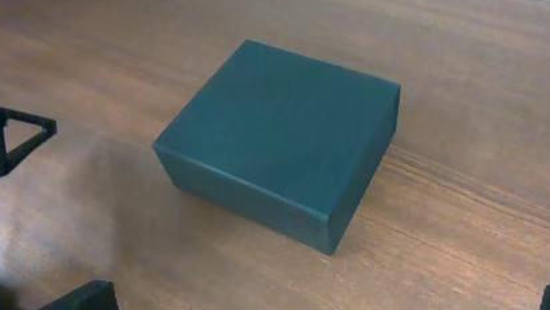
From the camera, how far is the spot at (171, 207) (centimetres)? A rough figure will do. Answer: Estimated at 52 centimetres.
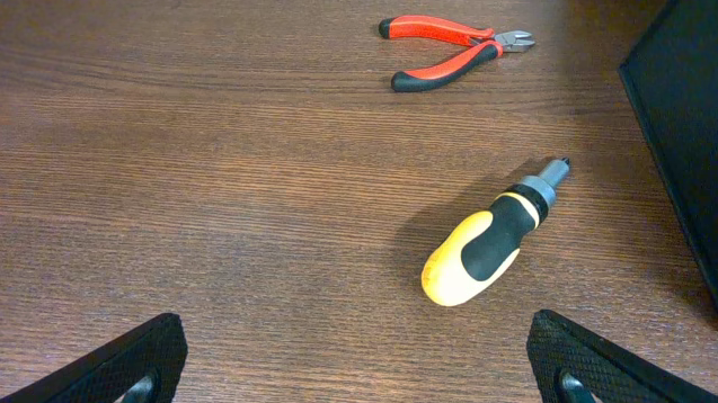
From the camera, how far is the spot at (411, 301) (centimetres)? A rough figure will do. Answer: Estimated at 18 centimetres.
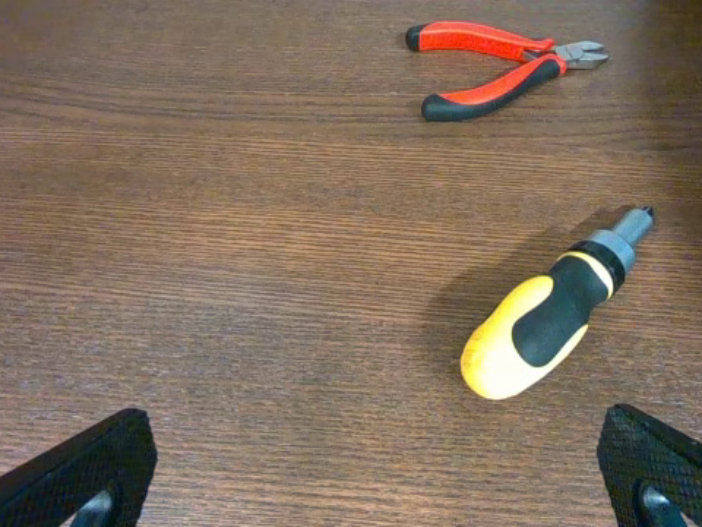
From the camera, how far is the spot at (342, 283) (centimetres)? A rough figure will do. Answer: Estimated at 21 centimetres.
